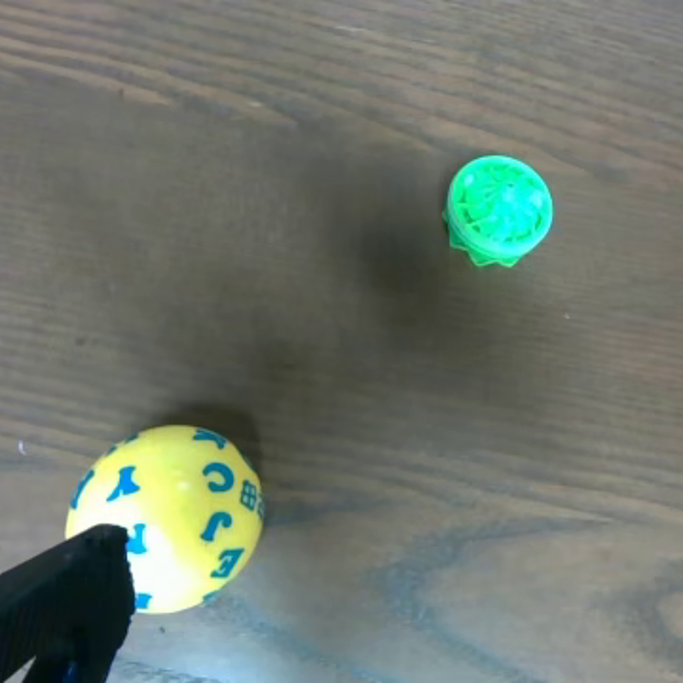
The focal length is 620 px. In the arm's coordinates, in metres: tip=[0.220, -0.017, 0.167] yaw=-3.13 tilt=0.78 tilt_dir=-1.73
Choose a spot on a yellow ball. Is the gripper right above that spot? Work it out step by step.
Yellow ball: pixel (169, 486)
Where the gripper would land: (340, 545)
Error right in the image ≈ -0.061 m
Error up in the image ≈ 0.018 m
Image right, in the arm's axes = (cos(yaw), sin(yaw)) = (cos(-3.13), sin(-3.13)) = (-1.000, -0.012)
Image up, in the arm's axes = (-sin(yaw), cos(yaw)) = (0.012, -1.000)
Move = error right × image right + error up × image up = -0.061 × (-1.000, -0.012) + 0.018 × (0.012, -1.000) = (0.061, -0.017) m
Goal = tip + move = (0.220, -0.017) + (0.061, -0.017) = (0.281, -0.034) m
Distance to move = √(0.061² + (-0.017)²) = 0.063 m
Lined up (within 0.02 m)? 0.063 ≥ 0.02, so no
